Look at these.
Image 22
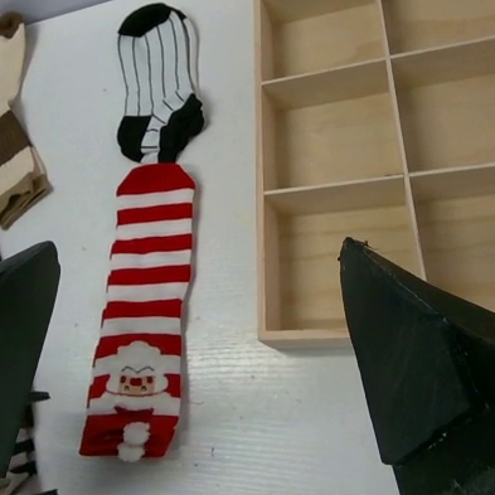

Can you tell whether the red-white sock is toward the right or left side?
left
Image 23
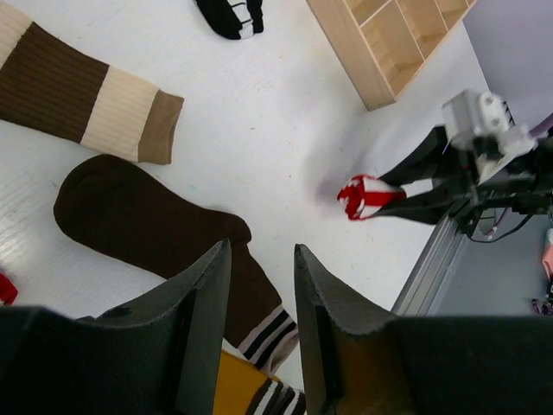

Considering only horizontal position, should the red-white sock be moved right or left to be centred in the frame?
left
